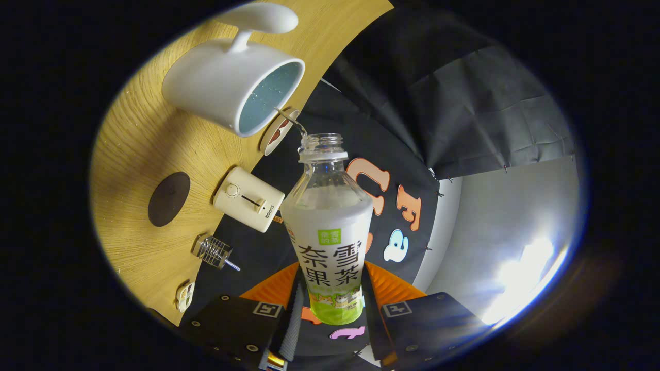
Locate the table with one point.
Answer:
(139, 149)

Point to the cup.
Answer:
(234, 85)

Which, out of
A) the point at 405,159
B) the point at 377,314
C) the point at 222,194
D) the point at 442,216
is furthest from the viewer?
the point at 442,216

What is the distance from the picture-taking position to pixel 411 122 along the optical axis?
3.193 feet

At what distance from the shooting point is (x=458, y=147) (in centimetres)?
102.6

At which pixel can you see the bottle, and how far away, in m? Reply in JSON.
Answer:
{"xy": [328, 226], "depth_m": 0.083}

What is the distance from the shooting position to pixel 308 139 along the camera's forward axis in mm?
90

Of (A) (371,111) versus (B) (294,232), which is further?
(A) (371,111)

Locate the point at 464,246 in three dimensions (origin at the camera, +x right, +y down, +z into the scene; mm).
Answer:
(1918, 913, 1815)

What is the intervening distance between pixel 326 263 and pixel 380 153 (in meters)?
1.034

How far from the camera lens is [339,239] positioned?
8.8 centimetres

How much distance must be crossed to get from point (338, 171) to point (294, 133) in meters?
0.745

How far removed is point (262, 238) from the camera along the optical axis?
1.886 ft

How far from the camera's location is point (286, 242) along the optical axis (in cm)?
61.6

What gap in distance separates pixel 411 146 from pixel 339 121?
24.81 inches

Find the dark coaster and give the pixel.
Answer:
[168, 199]

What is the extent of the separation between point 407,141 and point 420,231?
79.3 cm

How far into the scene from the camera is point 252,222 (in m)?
0.343

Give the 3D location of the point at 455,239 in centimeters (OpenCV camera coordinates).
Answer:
(187.5, 84.2, 203.4)

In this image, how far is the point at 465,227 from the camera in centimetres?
194.8

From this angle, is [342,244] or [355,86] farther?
[355,86]
